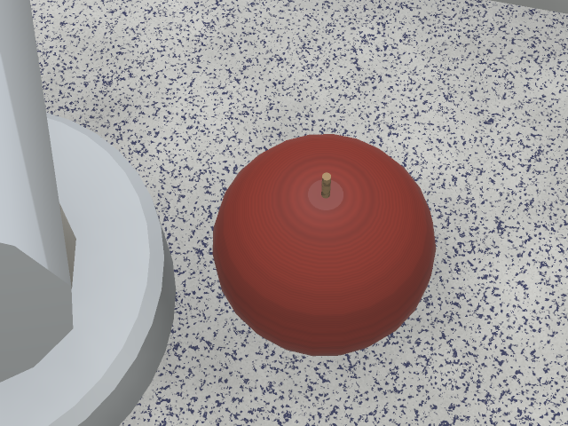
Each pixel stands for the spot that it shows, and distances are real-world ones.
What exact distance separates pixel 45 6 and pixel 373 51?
0.475 ft

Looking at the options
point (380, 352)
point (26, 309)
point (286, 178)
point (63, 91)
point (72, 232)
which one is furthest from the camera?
point (63, 91)

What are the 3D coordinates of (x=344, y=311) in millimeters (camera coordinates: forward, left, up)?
(229, -17, -28)

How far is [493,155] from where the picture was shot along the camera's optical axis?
0.312 metres

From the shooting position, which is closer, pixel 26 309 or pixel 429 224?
pixel 26 309

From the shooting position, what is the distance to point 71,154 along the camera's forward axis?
10.81 inches

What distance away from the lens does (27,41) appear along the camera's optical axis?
0.191 meters

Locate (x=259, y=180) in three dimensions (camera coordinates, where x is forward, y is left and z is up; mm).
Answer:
(239, 7, 10)

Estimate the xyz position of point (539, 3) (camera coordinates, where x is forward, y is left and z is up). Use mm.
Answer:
(344, -109, 89)

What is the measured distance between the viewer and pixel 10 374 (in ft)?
0.652

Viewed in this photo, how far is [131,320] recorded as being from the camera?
0.246 m

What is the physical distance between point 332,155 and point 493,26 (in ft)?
0.467

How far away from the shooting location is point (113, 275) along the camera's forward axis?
0.830 feet

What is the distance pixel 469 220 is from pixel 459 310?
36mm

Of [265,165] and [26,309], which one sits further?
[265,165]

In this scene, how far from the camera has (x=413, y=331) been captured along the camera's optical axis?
27.9 centimetres

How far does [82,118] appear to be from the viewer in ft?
1.063

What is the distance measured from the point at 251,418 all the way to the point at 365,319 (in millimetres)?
61

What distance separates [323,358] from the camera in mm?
275

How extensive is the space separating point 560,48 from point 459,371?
5.87 inches

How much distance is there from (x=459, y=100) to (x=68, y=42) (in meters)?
0.166

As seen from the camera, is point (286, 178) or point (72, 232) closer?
point (286, 178)

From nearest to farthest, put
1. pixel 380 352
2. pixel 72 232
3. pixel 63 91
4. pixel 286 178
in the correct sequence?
pixel 286 178
pixel 72 232
pixel 380 352
pixel 63 91
